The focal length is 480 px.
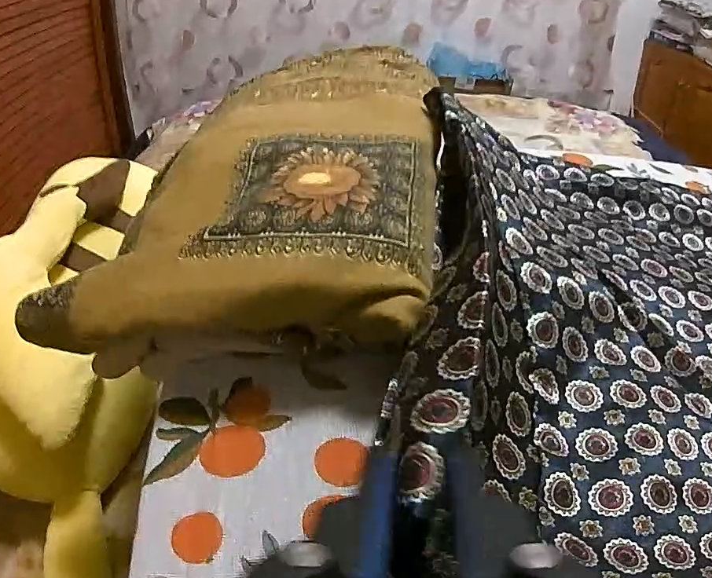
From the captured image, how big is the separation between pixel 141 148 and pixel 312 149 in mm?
1011

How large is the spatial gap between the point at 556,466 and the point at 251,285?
12.0cm

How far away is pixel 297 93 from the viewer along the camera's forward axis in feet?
0.990

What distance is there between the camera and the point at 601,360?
0.178 meters

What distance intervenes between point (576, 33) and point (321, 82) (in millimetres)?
1932

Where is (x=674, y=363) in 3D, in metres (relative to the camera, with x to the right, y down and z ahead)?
(0.138, 0.030, 0.177)

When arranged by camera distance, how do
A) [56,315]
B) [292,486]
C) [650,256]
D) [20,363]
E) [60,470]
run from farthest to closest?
[60,470], [20,363], [650,256], [56,315], [292,486]

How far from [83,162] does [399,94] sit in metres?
0.383

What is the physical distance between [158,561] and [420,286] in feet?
0.435

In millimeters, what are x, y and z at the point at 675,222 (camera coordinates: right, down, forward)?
(199, -48, 258)

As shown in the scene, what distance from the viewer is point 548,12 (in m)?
1.669

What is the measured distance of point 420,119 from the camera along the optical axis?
0.259 meters

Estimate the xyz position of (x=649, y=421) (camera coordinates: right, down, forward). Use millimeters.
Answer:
(111, 49, 155)

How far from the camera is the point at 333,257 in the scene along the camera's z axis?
16.8 centimetres

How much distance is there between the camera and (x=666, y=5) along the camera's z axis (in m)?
1.507

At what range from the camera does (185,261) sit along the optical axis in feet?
0.579

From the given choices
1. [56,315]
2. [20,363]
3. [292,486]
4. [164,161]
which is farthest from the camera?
[164,161]

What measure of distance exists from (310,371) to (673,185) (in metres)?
0.272

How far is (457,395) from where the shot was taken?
12.7 cm

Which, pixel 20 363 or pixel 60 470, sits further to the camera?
pixel 60 470

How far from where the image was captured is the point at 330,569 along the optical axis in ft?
0.233

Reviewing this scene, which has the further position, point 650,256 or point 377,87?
point 377,87

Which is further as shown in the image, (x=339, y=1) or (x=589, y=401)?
(x=339, y=1)
